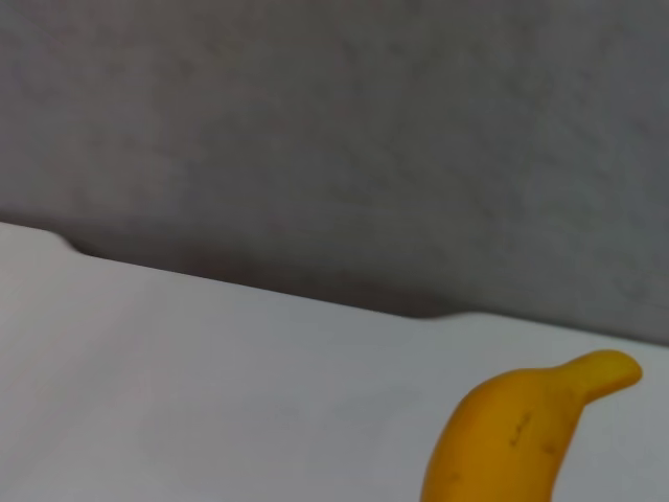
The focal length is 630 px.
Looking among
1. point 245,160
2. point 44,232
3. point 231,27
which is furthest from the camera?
point 44,232

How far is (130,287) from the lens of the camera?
1.754 ft

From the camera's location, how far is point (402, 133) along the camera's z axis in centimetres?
46.2

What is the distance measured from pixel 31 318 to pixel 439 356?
0.327m

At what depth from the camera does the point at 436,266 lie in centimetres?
51.6

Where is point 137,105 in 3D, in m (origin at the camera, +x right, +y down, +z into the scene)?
(-0.170, -0.123, 0.533)

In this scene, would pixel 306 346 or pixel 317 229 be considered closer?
pixel 306 346

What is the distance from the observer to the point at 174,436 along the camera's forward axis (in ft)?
1.400

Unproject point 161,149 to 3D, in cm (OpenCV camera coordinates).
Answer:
(-15.6, -9.0, 55.0)

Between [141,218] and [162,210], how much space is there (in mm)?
29

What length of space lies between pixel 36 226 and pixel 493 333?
47.7 cm

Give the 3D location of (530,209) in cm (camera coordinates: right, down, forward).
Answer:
(13.7, -3.1, 46.0)

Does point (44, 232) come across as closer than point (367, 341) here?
No

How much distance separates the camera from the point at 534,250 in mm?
477

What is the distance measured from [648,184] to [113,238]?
1.577 ft

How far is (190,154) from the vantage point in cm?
54.2

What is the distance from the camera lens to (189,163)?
548 millimetres

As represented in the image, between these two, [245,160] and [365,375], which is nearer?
[365,375]

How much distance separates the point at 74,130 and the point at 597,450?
19.67 inches

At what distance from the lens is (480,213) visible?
47.5cm

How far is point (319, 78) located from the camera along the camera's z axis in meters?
0.462

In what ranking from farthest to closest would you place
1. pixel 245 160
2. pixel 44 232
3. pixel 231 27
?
pixel 44 232
pixel 245 160
pixel 231 27

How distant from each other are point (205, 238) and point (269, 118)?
0.492 ft
